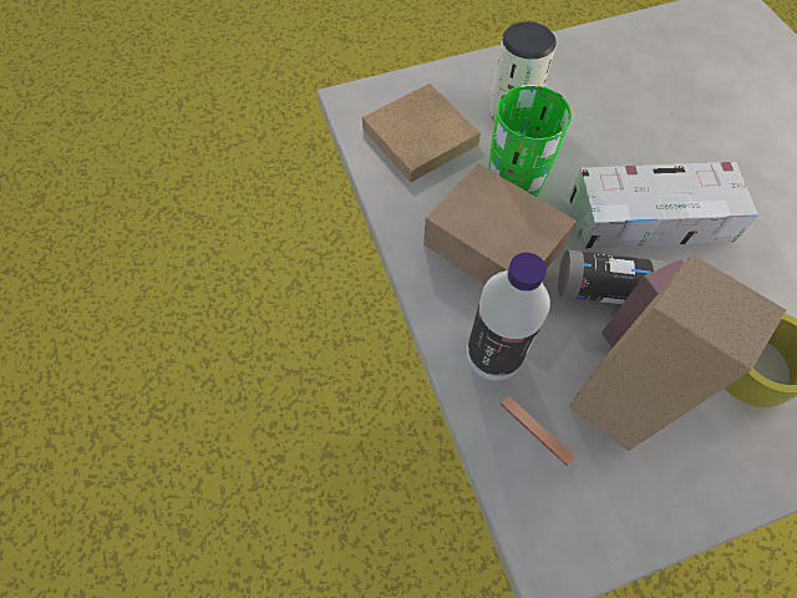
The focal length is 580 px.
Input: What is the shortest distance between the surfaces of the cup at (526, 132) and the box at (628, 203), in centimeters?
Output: 3.1 cm.
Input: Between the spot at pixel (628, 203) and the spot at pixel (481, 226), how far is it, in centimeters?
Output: 17.5 cm.
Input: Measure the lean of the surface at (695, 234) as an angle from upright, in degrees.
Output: 0 degrees.
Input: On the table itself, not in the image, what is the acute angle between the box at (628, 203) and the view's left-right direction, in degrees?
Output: 3 degrees.
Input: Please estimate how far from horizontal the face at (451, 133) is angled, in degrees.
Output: 0 degrees.
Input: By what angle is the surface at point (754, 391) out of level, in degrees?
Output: 90 degrees.
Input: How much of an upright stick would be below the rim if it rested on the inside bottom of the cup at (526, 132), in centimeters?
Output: 11.6 cm.
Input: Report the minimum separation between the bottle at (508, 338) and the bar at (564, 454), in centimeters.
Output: 2.0 cm.
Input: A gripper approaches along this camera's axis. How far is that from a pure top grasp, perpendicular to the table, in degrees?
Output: 28 degrees.
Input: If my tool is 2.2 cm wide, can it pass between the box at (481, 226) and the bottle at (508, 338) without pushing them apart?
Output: Yep.
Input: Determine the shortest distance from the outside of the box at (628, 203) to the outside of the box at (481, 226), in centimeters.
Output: 2.1 cm.
